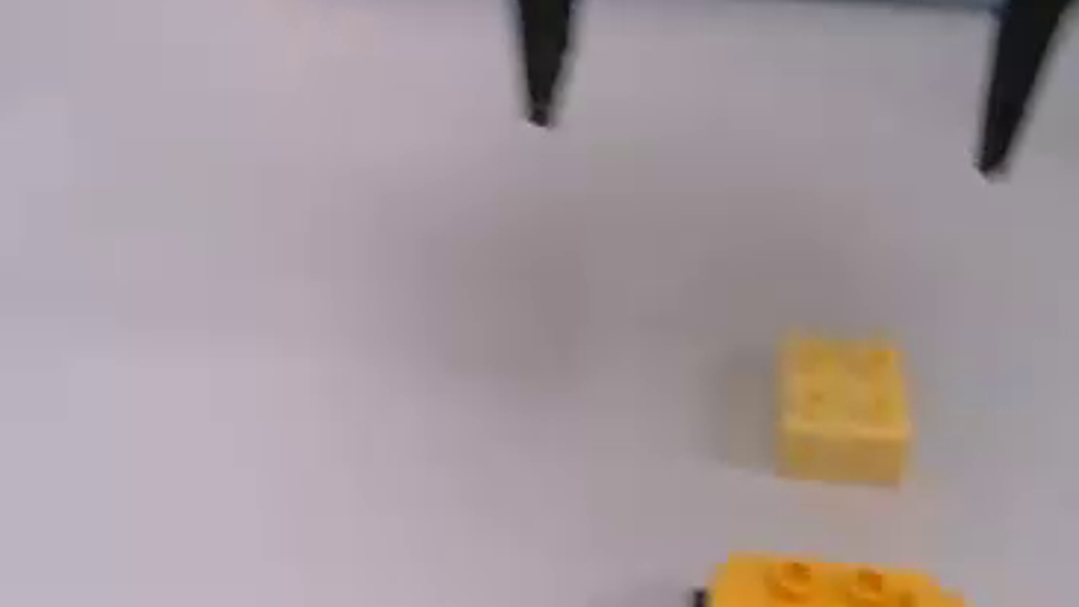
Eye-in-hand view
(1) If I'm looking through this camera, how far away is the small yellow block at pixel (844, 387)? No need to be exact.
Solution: 31 centimetres
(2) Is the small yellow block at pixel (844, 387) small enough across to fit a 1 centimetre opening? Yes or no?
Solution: No
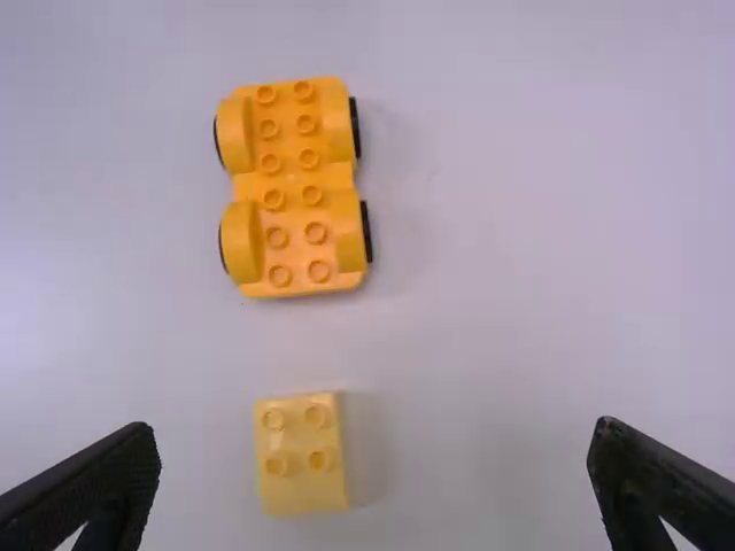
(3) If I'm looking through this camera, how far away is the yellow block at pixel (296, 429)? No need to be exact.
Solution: 17 centimetres
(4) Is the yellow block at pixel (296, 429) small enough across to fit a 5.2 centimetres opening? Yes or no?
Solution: Yes
